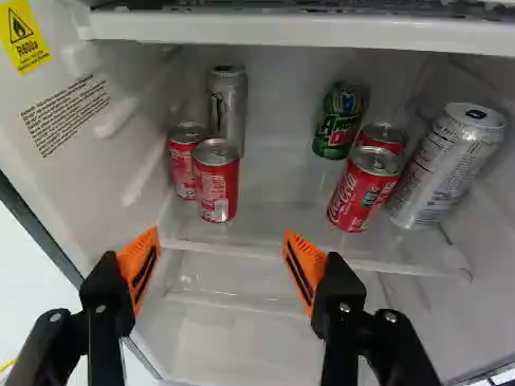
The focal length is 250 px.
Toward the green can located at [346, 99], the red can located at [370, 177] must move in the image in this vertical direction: up.
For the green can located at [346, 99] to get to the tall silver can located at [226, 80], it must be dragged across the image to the left.
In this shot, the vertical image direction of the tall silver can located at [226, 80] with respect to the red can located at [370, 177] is up.
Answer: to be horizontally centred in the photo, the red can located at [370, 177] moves left.
